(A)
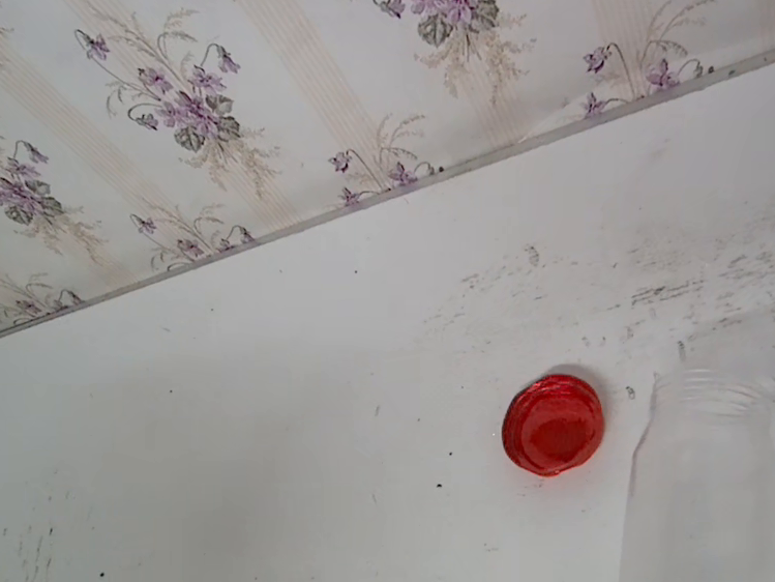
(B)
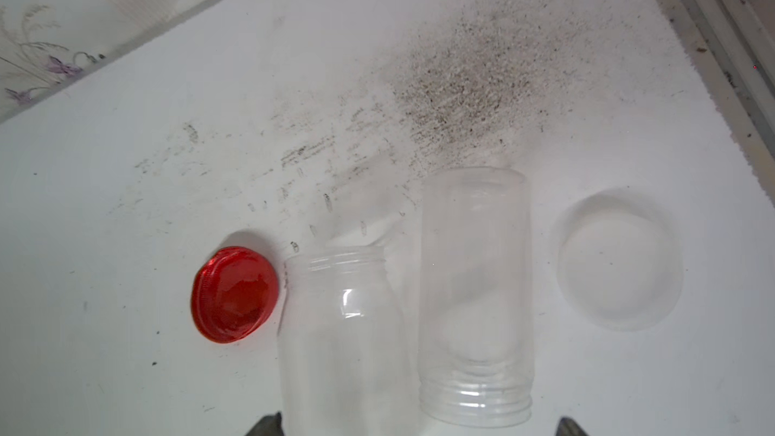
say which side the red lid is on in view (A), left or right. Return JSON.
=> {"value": "right"}
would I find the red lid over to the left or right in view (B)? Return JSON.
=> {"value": "left"}
